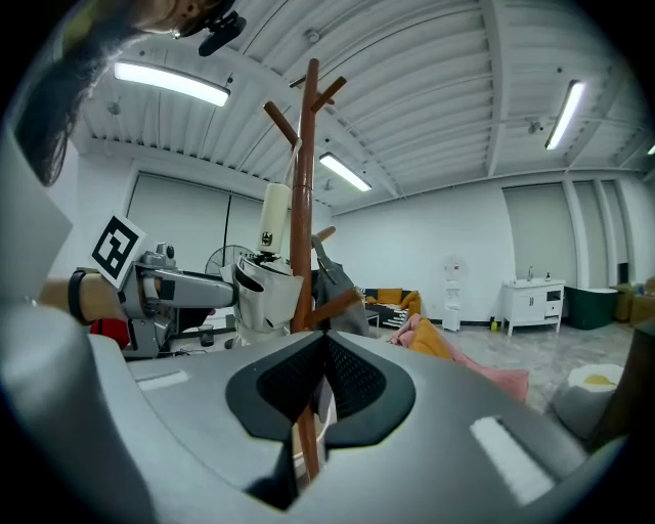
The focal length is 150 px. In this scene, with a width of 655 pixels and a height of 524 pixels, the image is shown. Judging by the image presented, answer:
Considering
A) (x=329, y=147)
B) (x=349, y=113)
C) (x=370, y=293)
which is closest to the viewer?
(x=349, y=113)

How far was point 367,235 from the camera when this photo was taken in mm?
3516

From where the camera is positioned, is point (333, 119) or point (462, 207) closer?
point (333, 119)

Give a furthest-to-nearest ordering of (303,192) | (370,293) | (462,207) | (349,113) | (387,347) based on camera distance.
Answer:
(370,293), (462,207), (349,113), (303,192), (387,347)

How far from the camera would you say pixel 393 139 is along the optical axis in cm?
172.0

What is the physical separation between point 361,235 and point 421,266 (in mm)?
1519

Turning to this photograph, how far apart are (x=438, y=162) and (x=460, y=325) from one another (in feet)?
9.270

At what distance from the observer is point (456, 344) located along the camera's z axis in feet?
5.159

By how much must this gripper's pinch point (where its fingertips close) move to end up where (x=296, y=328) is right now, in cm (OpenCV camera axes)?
(-3.7, 4.6, 9.2)

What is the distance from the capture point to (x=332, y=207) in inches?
164.85

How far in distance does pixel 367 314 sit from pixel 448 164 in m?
2.849

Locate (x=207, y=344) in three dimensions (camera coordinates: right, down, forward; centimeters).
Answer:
(-163.2, 118.8, 159.6)

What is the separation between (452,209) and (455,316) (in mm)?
1896

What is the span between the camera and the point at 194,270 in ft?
6.631

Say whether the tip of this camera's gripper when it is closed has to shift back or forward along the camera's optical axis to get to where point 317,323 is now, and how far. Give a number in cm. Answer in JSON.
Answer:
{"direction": "forward", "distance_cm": 9.6}

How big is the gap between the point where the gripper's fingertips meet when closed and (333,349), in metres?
0.019

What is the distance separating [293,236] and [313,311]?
0.354ft

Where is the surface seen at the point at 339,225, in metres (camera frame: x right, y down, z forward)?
(0.295, -0.834, 4.114)

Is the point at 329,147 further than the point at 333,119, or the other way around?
the point at 329,147

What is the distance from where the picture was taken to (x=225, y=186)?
230.8cm

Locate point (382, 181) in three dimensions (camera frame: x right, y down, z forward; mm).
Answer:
(967, -1344, 2531)

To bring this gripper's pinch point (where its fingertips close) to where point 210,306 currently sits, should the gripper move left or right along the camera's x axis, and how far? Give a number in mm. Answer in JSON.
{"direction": "left", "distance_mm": 119}

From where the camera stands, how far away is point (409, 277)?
280.0 cm

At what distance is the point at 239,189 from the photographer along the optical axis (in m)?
2.474

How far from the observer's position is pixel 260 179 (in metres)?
2.704

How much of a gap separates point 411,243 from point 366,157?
1.812 metres

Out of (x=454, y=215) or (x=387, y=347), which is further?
(x=454, y=215)
